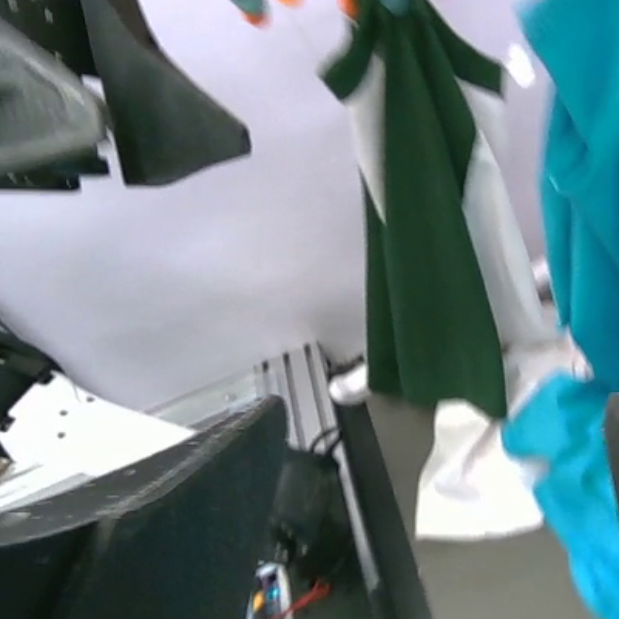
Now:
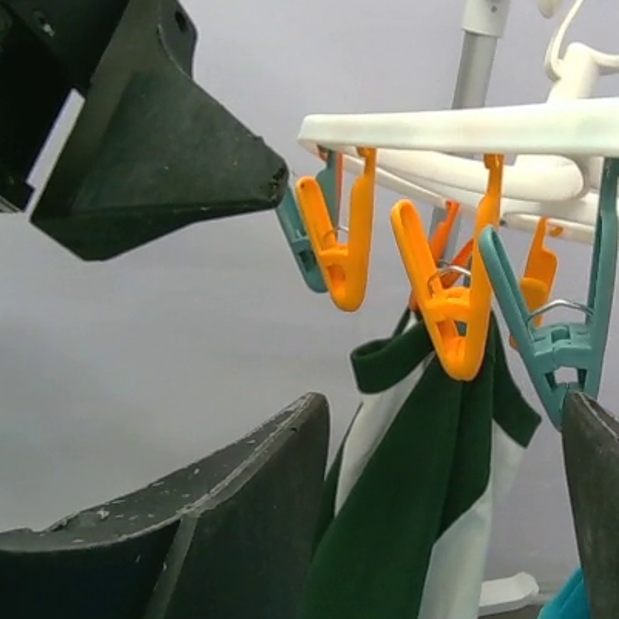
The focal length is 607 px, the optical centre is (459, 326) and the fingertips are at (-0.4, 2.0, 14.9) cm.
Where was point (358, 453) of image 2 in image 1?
[374, 157]
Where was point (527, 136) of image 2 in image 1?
out of view
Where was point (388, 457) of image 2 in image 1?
[395, 151]
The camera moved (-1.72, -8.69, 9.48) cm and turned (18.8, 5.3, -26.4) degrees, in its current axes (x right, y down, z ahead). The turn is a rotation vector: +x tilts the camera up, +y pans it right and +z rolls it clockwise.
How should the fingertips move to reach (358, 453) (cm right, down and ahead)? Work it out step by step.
In image 1: (374, 157)
Lens distortion: small
With the camera's turn undone = (374, 157) rotated by (-18.8, -5.3, 26.4) degrees = (360, 321)
Parallax in y = 321 - 453 = -132 px
Pixels from centre = 321 - 326 = -5 px
Depth = (focal length * move down - pixels from centre * move ahead) / parallax = (607 * (-8.69) - (-5) * 9.48) / (-132) = (-5274.83 - (-47.4)) / (-132) = -5227.43 / (-132) = 39.6 cm
Right of the camera = (x - centre x) * depth / focal length = (358 - 459) * 39.6 / 607 = -6.6 cm
Down from the camera = (y - centre y) * depth / focal length = (453 - 326) * 39.6 / 607 = 8.3 cm
Offset = (right, down, depth) - fingertips = (-6.6, 8.3, 39.6) - (-0.4, 2.0, 14.9) = (-6.2, 6.3, 24.7) cm
Between the fingers? no
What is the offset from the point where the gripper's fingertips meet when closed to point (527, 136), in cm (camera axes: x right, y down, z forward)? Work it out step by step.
In image 1: out of view, so can't triangulate
Depth: about 14.5 cm
Right of the camera = (x - centre x) * depth / focal length = (527 - 459) * 14.5 / 607 = 1.6 cm
Down from the camera = (y - centre y) * depth / focal length = (136 - 326) * 14.5 / 607 = -4.5 cm
Offset = (right, down, depth) - fingertips = (1.6, -4.5, 14.5) - (-0.4, 2.0, 14.9) = (2.0, -6.5, -0.4) cm
Between the fingers? no
